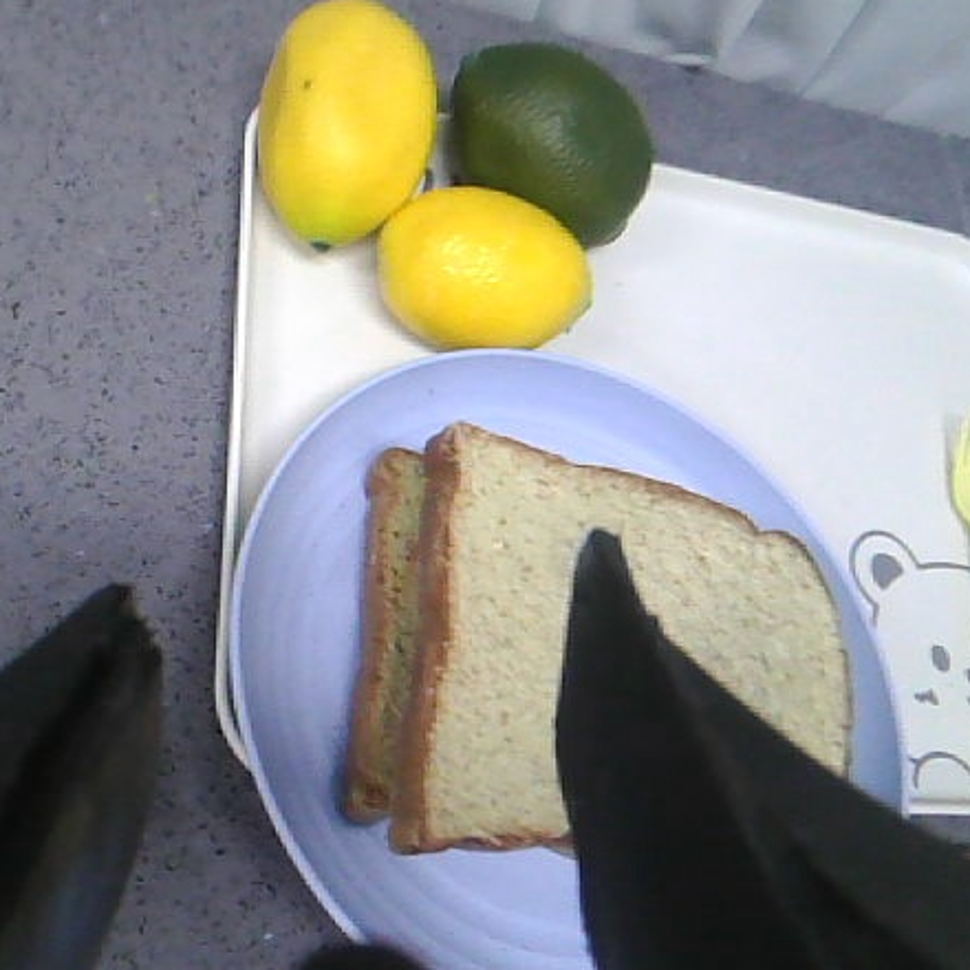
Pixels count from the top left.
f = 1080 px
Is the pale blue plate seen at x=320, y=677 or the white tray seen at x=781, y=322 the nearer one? The pale blue plate
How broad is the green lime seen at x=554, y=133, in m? About 0.079 m
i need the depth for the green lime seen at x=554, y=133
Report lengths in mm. About 369 mm
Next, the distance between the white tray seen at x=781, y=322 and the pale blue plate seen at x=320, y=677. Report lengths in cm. About 27.6 cm
